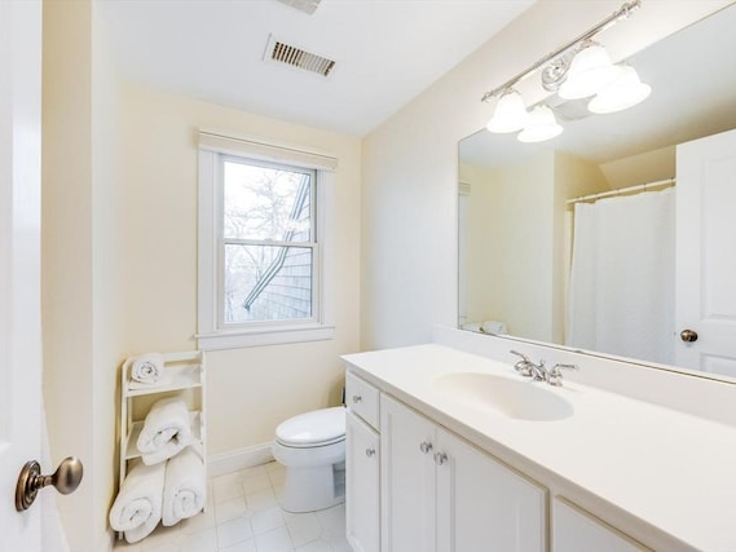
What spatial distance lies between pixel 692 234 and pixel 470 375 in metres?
0.80

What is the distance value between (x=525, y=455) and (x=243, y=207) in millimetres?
2073

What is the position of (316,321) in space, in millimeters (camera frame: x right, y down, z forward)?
(-396, 340, 2391)

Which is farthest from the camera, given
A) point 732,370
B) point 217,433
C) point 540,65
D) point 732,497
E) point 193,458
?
point 217,433

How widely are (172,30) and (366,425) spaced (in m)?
1.90

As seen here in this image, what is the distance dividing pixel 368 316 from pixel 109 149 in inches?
70.0

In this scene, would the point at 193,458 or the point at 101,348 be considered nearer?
the point at 101,348

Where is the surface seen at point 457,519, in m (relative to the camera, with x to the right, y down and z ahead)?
(0.23, 0.64, 0.85)

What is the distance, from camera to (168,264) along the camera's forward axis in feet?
6.10

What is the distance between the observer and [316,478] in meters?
1.72

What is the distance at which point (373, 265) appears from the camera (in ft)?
7.70

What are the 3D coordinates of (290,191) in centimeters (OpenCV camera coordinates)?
(-58, -62, 234)

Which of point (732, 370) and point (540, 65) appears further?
point (540, 65)

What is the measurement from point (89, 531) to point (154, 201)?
155cm

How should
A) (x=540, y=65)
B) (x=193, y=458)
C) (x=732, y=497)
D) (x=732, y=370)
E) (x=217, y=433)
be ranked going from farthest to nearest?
(x=217, y=433)
(x=193, y=458)
(x=540, y=65)
(x=732, y=370)
(x=732, y=497)

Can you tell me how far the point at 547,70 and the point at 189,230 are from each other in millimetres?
1955

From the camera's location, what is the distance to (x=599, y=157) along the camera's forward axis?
3.85 ft

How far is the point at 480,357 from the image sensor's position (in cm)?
147

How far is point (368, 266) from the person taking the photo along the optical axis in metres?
2.42

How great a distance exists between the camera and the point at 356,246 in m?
2.51

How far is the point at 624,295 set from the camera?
1.11m

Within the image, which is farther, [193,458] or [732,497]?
[193,458]

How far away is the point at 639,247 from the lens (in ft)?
3.52
